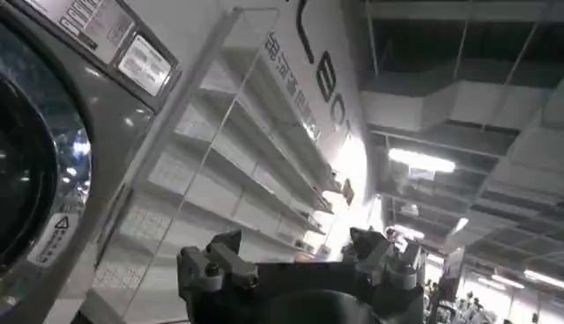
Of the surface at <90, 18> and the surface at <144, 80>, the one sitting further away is the surface at <144, 80>.
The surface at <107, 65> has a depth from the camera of 51.5 centimeters.
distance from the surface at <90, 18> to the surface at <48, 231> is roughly 37.5 centimeters
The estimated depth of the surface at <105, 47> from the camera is 50.3 centimeters.
